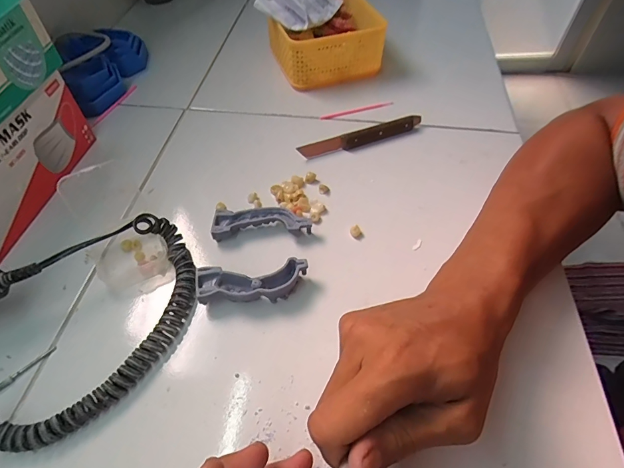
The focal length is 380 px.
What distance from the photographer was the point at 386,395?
18.7cm

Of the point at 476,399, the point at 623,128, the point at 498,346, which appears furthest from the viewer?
the point at 623,128

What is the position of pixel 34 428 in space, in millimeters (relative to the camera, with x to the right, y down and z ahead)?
(-176, 123, 241)

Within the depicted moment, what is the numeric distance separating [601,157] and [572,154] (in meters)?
0.020

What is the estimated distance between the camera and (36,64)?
1.106 feet

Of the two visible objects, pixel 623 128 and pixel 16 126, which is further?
pixel 16 126

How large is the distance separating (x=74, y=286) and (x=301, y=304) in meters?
0.193

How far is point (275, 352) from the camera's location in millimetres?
284

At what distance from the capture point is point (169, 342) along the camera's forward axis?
28.9 cm

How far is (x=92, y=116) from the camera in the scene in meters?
0.446

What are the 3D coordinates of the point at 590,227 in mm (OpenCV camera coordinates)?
(219, -5, 299)

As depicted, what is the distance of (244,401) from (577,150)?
324mm

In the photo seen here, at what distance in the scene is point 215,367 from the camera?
0.279 meters

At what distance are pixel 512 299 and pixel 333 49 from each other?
0.349 m

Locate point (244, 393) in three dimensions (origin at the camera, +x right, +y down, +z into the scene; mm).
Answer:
(-48, 112, 267)

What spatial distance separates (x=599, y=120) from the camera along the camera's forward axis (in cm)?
31.6

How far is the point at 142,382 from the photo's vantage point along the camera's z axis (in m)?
0.273

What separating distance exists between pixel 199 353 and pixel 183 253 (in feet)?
0.280

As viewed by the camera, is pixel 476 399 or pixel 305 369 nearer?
pixel 476 399

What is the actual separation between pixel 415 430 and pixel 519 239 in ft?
0.506

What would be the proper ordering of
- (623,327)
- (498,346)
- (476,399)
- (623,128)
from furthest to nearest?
(623,327) → (623,128) → (498,346) → (476,399)

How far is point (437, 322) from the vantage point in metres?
0.219

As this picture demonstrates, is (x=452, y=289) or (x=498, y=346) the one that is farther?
(x=452, y=289)
